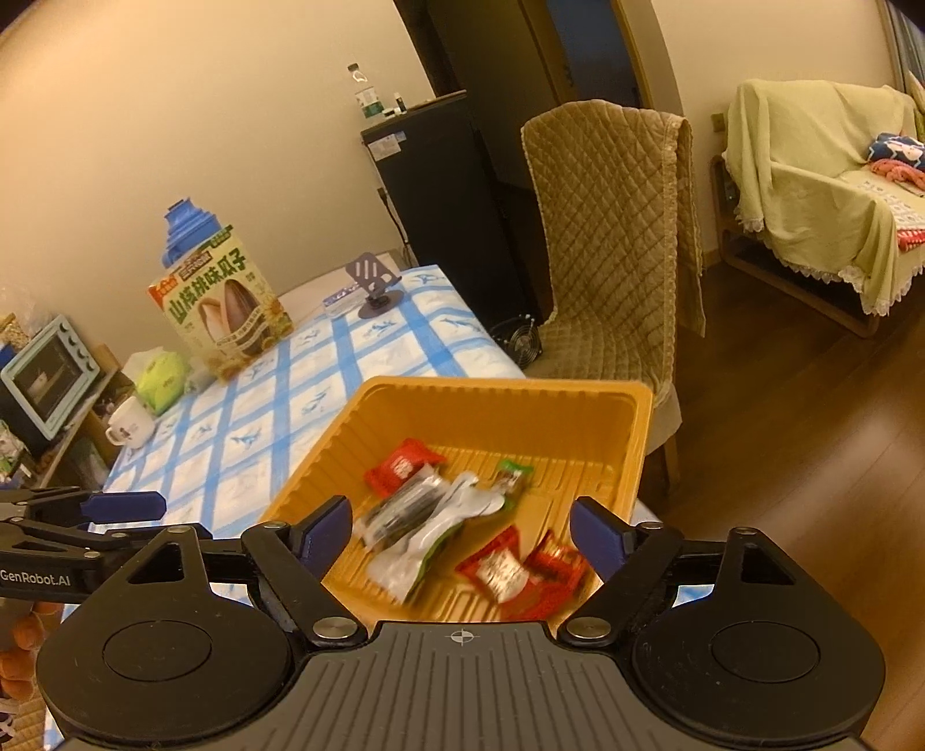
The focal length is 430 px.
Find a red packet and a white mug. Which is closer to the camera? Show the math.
Red packet: pixel (412, 454), depth: about 38.5 cm
White mug: pixel (130, 428), depth: about 68.6 cm
Comparison: 38.5 < 68.6
Answer: red packet
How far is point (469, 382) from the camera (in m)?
0.37
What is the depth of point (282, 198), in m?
1.21
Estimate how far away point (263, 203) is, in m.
1.20
